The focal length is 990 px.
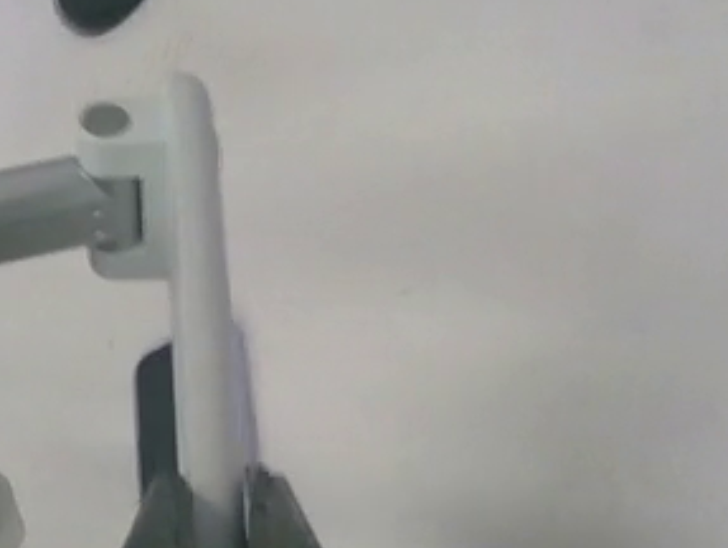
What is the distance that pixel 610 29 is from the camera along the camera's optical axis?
1.566 feet

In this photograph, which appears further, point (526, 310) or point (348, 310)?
point (348, 310)

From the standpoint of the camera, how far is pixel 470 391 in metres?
0.44

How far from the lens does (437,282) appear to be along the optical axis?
1.561ft

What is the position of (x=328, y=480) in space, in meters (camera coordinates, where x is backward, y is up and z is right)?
(-0.466, -0.098, -0.017)

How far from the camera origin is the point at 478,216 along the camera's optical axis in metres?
0.48

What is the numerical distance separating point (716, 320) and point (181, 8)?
42.9 centimetres

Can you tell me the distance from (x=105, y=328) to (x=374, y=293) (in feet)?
0.65

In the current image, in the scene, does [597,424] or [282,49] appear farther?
[282,49]

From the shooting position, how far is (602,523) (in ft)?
1.28

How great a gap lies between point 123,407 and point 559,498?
27.4 centimetres

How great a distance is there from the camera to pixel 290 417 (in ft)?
1.62

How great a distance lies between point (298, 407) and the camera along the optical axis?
49.4cm

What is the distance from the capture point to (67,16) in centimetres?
73.3

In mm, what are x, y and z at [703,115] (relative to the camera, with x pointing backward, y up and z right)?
(-434, 64, 138)

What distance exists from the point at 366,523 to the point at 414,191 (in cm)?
16.6

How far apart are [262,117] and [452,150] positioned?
0.14m

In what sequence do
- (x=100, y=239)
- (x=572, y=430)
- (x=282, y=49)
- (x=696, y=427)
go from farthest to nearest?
(x=282, y=49) > (x=572, y=430) > (x=696, y=427) > (x=100, y=239)

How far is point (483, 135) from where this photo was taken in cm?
49.4

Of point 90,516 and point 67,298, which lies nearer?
point 90,516

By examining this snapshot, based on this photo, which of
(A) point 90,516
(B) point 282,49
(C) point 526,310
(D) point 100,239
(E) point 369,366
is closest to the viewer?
(D) point 100,239

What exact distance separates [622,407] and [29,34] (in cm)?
59.1

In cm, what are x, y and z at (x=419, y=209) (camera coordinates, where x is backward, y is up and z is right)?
(-49.8, 3.1, 2.6)
